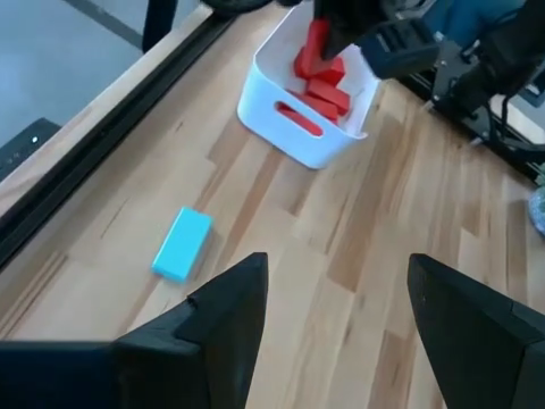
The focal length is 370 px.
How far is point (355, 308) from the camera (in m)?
0.39
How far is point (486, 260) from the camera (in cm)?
51.7
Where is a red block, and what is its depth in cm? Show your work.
Location: (320, 89)
Opposite edges: (307, 81), (349, 107)
Span in the image = sqrt((349 - 307)**2 + (107 - 81)**2) = 49 px
Real span ~ 6.3 cm
Depth = focal length * real span / span in the image = 370 * 6.3 / 49 = 47.6 cm
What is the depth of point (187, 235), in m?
0.32
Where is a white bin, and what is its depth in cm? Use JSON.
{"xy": [323, 148], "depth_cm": 39.7}
